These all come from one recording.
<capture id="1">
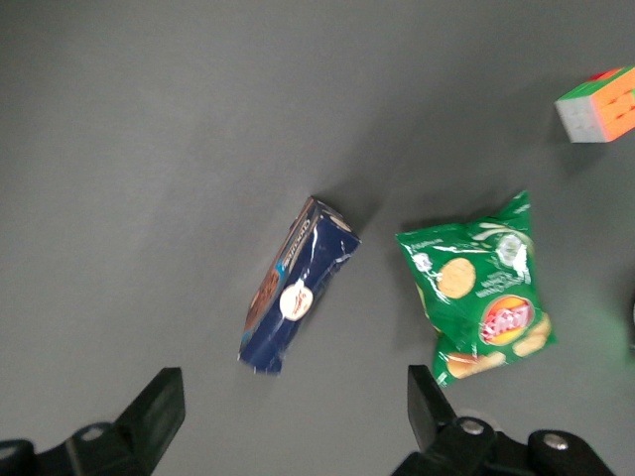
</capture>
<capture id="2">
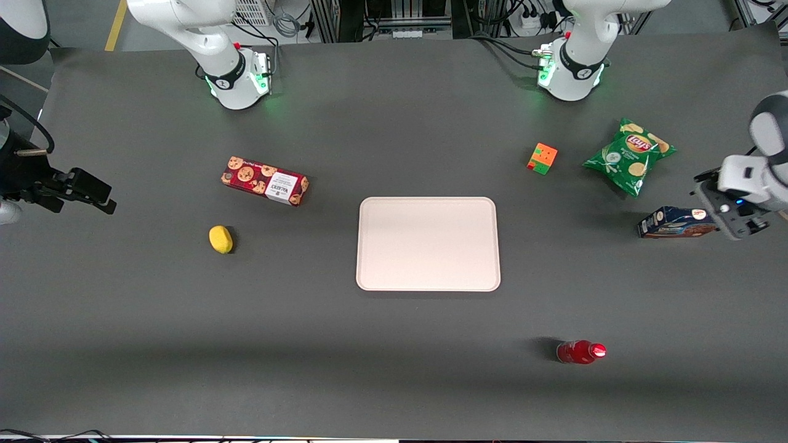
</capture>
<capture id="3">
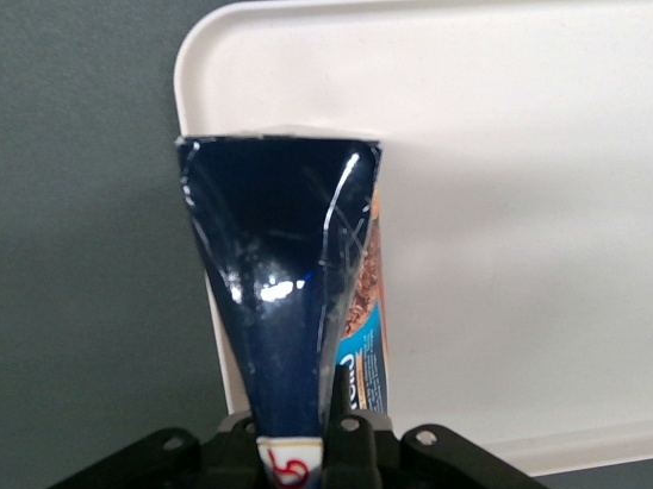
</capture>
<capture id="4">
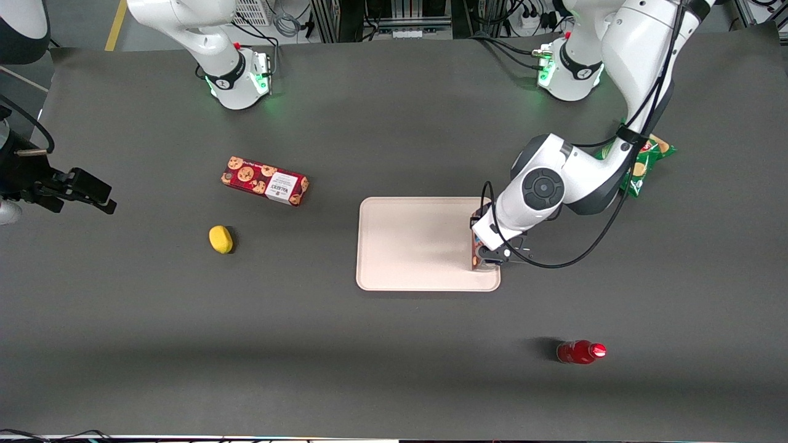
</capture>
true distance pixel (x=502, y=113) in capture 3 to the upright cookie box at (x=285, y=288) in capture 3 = 0.132 m
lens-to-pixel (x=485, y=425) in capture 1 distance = 0.102 m
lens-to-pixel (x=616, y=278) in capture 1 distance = 0.340 m
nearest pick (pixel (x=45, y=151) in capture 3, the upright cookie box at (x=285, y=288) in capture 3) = the upright cookie box at (x=285, y=288) in capture 3
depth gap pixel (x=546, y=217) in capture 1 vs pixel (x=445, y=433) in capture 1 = 0.217 m
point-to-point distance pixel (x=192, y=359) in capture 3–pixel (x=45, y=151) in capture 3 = 0.103 m
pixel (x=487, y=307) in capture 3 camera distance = 0.207 m
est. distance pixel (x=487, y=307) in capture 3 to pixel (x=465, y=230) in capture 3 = 0.039 m
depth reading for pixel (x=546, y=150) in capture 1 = 0.301 m
